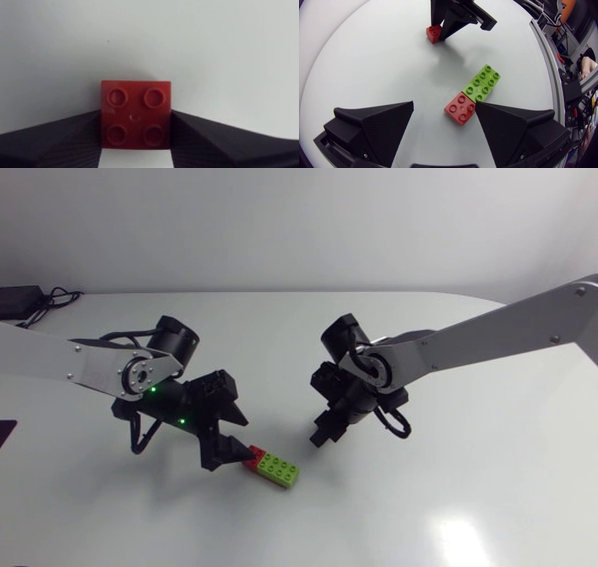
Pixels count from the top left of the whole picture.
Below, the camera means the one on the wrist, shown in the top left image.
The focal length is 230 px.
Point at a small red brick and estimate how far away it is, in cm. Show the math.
Position in the image: (135, 103)
Edge pixels: (135, 80), (135, 149)
Size in pixels = 149 - 80 = 69 px
Actual size ≈ 3.2 cm
Distance = focal length * actual size / size in pixels = 230 * 3.2 / 69 = 10.7 cm
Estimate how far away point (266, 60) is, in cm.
13.5
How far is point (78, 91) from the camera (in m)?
0.118
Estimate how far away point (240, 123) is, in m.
0.124
